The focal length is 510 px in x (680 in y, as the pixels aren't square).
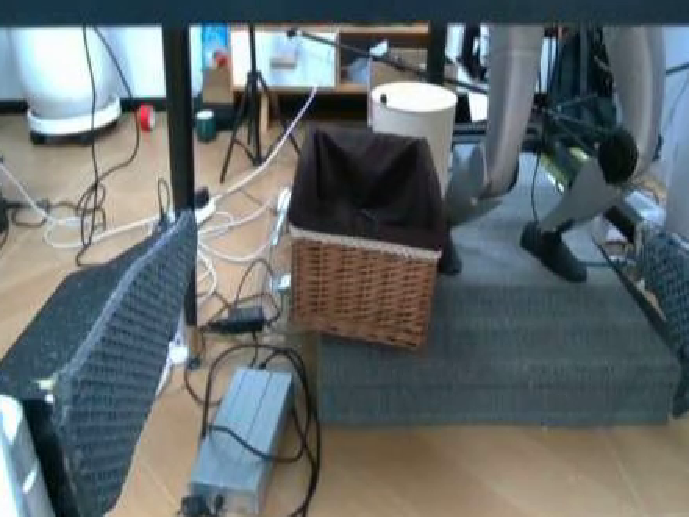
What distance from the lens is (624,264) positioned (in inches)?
55.10

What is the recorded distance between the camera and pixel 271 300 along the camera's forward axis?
1425 mm

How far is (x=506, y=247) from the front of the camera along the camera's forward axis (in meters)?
1.408

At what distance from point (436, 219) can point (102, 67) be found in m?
1.910

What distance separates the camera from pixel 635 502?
3.158 ft

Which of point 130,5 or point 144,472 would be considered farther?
point 144,472

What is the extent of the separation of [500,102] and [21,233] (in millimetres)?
1600

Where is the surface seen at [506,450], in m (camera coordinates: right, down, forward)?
(0.341, 0.299, 1.059)

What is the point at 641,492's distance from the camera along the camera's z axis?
97.7 cm

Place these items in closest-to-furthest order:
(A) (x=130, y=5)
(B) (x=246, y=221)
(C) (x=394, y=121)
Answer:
(A) (x=130, y=5) < (C) (x=394, y=121) < (B) (x=246, y=221)

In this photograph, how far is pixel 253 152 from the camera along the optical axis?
7.174ft

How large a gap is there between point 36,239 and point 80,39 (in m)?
0.840

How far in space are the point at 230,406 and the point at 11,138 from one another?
6.591 ft

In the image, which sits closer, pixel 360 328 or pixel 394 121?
pixel 360 328

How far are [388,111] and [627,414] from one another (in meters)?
0.810

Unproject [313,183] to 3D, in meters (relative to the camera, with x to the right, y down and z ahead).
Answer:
(-0.069, -0.130, 1.145)

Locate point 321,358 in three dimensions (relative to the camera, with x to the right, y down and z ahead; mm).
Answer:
(-48, 157, 1087)

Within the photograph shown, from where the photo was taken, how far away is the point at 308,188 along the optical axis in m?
1.113

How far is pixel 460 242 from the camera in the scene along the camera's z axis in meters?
1.420

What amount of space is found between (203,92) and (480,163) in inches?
66.36

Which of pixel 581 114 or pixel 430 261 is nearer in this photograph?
pixel 430 261

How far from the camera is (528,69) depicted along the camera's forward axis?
0.981 meters

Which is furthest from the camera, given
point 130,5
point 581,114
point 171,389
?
point 581,114
